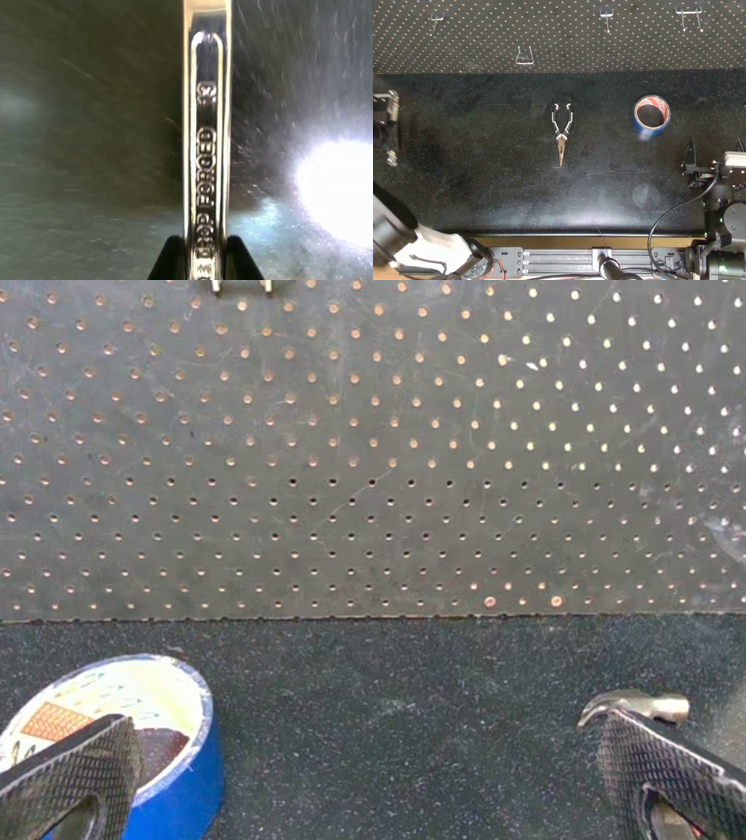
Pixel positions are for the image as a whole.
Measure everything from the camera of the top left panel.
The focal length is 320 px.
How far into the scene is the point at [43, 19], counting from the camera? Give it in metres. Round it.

It's 0.13 m away.

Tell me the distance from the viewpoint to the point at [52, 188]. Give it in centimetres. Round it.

Its depth is about 15 cm.

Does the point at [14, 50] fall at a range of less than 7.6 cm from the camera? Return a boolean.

False

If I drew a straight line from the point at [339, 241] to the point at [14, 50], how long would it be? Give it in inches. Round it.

Roughly 6 in.

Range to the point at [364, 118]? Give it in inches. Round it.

5 in from the camera.

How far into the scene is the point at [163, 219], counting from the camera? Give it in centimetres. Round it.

I'd estimate 14 cm.

